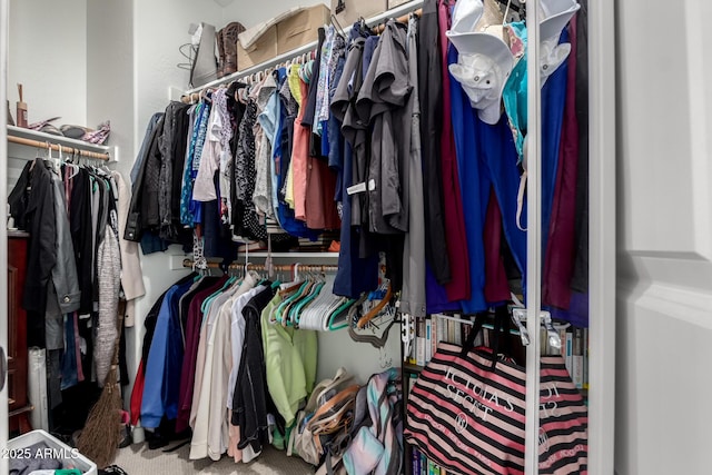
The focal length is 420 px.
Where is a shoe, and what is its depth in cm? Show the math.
Position in the image: (230, 47)
Edge pixels: (228, 75), (234, 21)
Size in pixels = √((234 − 228)² + (75 − 21)²) = 54 px
True size ≈ 31.5 cm
Depth = focal length × true size / size in pixels = 420 × 31.5 / 54 = 245.0 cm
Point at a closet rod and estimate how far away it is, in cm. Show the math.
Position in the image: (273, 267)
Edge pixels: (183, 264), (337, 269)
Size in pixels = √((337 − 183)² + (269 − 264)²) = 154 px
True size ≈ 77.3 cm
Depth = focal length × true size / size in pixels = 420 × 77.3 / 154 = 210.8 cm
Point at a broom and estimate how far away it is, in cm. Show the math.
Position in the image: (104, 417)
Edge pixels: (97, 464), (121, 306)
Size in pixels = √((121 − 97)² + (464 − 306)²) = 160 px
True size ≈ 80.3 cm
Depth = focal length × true size / size in pixels = 420 × 80.3 / 160 = 210.8 cm
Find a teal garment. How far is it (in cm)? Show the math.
Position in the image: (517, 92)
Edge pixels: (517, 164), (518, 21)
Size in pixels = √((518 − 517)² + (164 − 21)²) = 143 px
True size ≈ 43.8 cm
Depth = focal length × true size / size in pixels = 420 × 43.8 / 143 = 128.6 cm
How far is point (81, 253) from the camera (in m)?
2.10
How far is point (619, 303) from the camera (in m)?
0.65
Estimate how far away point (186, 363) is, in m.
2.09
